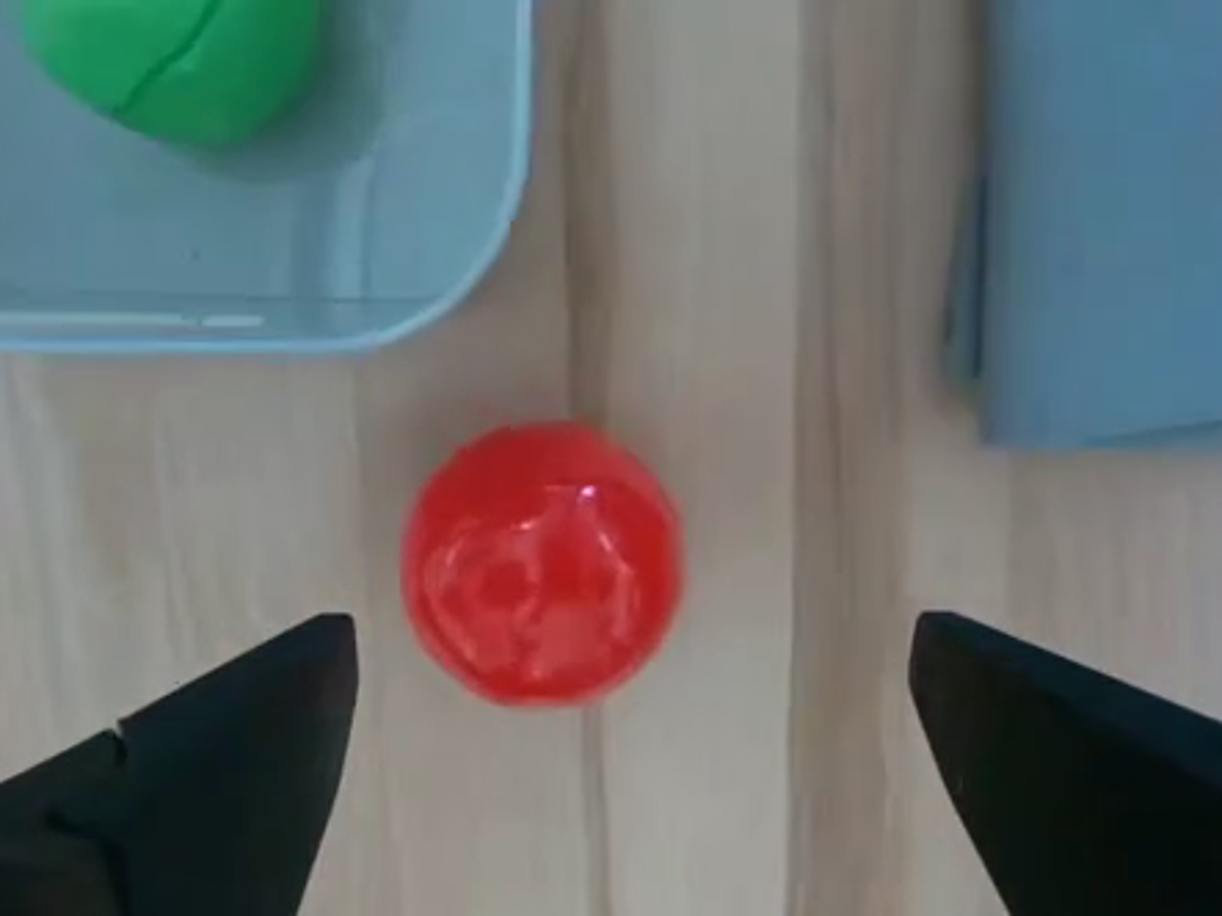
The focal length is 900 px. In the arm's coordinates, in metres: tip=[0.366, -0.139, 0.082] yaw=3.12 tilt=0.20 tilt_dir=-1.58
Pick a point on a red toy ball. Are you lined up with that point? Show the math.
Red toy ball: pixel (544, 533)
Going straight down, the gripper lands at: (621, 574)
Error right in the picture ≈ -0.014 m
Error up in the picture ≈ 0.007 m
Picture right, in the arm's axes = (cos(yaw), sin(yaw)) = (cos(3.12), sin(3.12)) = (-1.000, 0.022)
Picture up, in the arm's axes = (-sin(yaw), cos(yaw)) = (-0.022, -1.000)
Move = error right × picture right + error up × picture up = -0.014 × (-1.000, 0.022) + 0.007 × (-0.022, -1.000) = (0.014, -0.007) m
Target = tip + move = (0.366, -0.139) + (0.014, -0.007) = (0.380, -0.146) m
Length of the move = √(0.014² + (-0.007)²) = 0.016 m
Lined up (within 0.02 m)? 0.016 < 0.02, so yes
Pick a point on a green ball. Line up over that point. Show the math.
Green ball: pixel (188, 67)
Going straight down, the gripper lands at: (621, 574)
Error right in the picture ≈ -0.070 m
Error up in the picture ≈ 0.084 m
Picture right, in the arm's axes = (cos(yaw), sin(yaw)) = (cos(3.12), sin(3.12)) = (-1.000, 0.022)
Picture up, in the arm's axes = (-sin(yaw), cos(yaw)) = (-0.022, -1.000)
Move = error right × picture right + error up × picture up = -0.070 × (-1.000, 0.022) + 0.084 × (-0.022, -1.000) = (0.068, -0.086) m
Target = tip + move = (0.366, -0.139) + (0.068, -0.086) = (0.434, -0.225) m
Length of the move = √(0.068² + (-0.086)²) = 0.110 m
Lined up already (within 0.02 m)? 0.110 ≥ 0.02, so no
